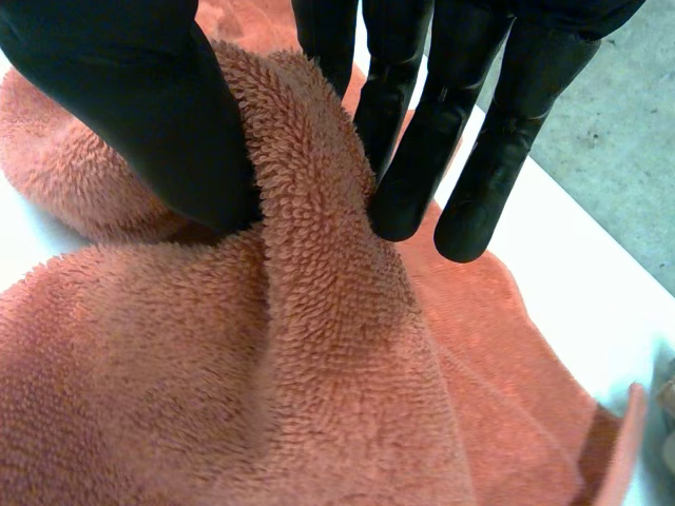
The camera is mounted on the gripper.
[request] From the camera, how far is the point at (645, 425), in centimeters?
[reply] Looks like 29.7 cm.
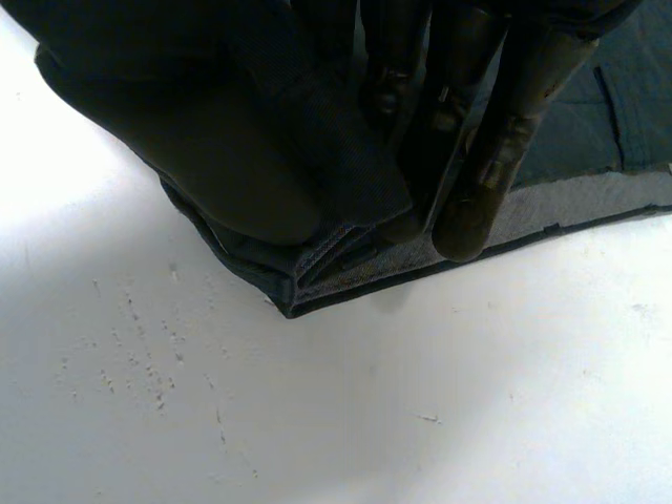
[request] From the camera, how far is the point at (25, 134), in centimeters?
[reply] Looks like 12.6 cm.
